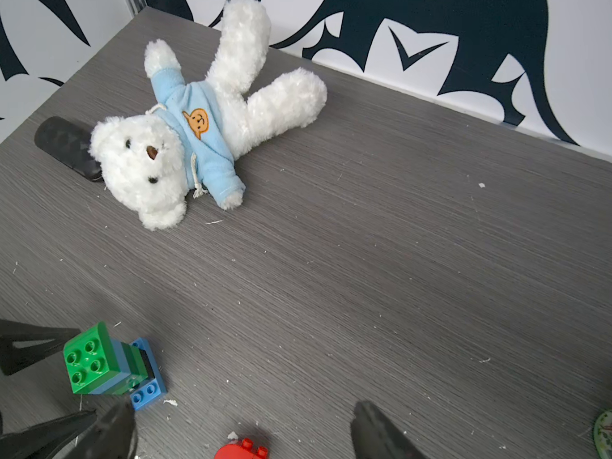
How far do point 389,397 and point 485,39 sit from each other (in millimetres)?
452

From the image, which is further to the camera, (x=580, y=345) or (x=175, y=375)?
(x=580, y=345)

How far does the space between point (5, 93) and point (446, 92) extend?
0.765 metres

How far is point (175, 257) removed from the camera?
378mm

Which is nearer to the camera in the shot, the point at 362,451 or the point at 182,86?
the point at 362,451

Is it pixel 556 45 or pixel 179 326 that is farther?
pixel 556 45

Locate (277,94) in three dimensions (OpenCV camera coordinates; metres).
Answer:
(-0.042, -0.166, 0.405)

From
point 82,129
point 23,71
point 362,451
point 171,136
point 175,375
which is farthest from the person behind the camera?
point 23,71

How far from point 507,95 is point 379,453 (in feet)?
1.804

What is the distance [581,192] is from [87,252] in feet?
2.137

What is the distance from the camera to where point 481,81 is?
1.667 feet

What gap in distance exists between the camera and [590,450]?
0.321 m

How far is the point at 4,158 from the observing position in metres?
0.445

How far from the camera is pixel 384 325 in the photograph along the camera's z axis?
357 mm

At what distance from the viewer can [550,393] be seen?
0.340 m

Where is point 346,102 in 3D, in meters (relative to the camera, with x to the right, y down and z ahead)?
(0.058, -0.188, 0.511)

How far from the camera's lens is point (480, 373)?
0.343 metres

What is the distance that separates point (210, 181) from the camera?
378 millimetres

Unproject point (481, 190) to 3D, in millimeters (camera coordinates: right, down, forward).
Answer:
(222, -46, 446)

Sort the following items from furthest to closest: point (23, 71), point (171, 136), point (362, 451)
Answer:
1. point (23, 71)
2. point (171, 136)
3. point (362, 451)

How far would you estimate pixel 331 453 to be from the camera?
298 mm

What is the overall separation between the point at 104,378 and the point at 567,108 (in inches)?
25.10

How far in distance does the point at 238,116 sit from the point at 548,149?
42.0cm
